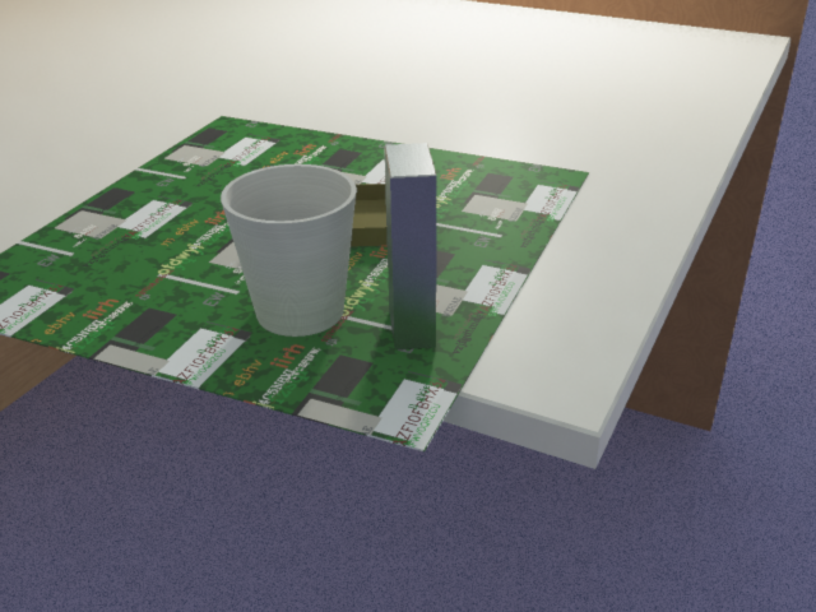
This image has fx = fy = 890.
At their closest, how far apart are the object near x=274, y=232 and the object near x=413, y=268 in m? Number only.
0.02
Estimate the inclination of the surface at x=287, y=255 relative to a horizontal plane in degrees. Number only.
82
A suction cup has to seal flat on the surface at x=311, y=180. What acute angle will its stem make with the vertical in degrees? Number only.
82
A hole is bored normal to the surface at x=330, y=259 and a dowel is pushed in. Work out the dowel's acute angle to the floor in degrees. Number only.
8
